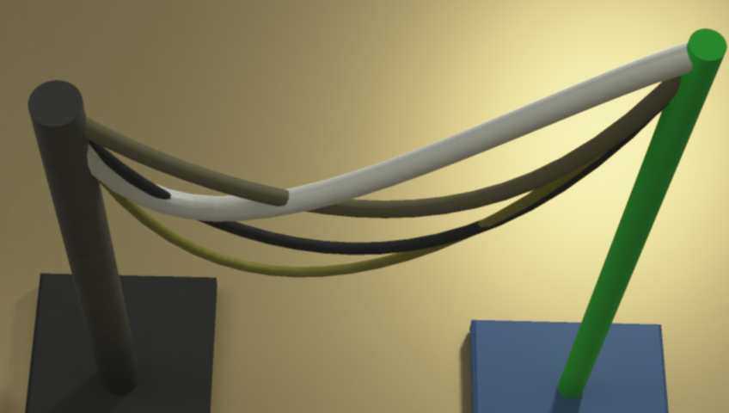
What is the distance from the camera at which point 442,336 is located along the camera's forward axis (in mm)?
885

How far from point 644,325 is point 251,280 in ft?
0.69

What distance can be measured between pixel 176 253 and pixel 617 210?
246 millimetres

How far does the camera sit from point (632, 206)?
676 mm

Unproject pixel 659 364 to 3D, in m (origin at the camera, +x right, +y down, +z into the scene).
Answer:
(0.154, 0.082, 0.866)

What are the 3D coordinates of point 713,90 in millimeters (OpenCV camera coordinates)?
(203, -67, 965)

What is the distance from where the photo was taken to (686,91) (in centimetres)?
59.4

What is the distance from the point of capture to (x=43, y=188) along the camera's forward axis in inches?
36.12

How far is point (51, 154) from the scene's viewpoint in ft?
2.07

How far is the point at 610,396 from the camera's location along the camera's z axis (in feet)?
2.81

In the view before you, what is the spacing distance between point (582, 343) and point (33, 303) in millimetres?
295

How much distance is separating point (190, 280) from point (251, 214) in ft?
0.67

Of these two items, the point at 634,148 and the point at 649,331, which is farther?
the point at 634,148

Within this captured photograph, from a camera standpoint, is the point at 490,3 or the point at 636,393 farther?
the point at 490,3

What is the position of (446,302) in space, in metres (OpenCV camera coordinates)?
(0.044, 0.052, 0.895)

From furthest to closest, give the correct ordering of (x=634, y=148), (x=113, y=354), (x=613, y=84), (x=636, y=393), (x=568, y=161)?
(x=634, y=148)
(x=636, y=393)
(x=113, y=354)
(x=568, y=161)
(x=613, y=84)

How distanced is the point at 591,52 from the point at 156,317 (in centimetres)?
30.3

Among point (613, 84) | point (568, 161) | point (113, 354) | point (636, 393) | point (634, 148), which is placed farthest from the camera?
point (634, 148)

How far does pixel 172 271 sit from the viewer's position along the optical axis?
0.90m

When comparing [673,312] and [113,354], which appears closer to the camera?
[113,354]

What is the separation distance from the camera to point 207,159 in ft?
3.05

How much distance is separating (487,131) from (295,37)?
0.36m

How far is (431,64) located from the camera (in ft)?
3.17
